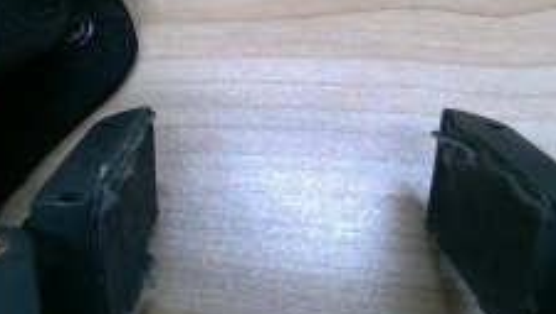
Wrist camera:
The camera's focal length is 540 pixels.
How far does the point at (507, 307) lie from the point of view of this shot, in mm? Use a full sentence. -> The estimated depth of the point at (507, 307) from the camera is 77 millimeters.
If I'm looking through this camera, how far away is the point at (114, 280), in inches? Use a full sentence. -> From the viewpoint of this photo, the point at (114, 280) is 2.8 inches away.
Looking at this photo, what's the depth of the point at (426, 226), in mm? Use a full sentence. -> The estimated depth of the point at (426, 226) from the camera is 116 millimeters.
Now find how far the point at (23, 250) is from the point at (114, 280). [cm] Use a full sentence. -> Measured point to point, the point at (114, 280) and the point at (23, 250) are 1.5 centimeters apart.
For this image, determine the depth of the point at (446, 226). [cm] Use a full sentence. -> Measured from the camera, the point at (446, 226) is 10.0 centimeters away.
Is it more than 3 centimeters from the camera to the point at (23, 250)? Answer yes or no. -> Yes
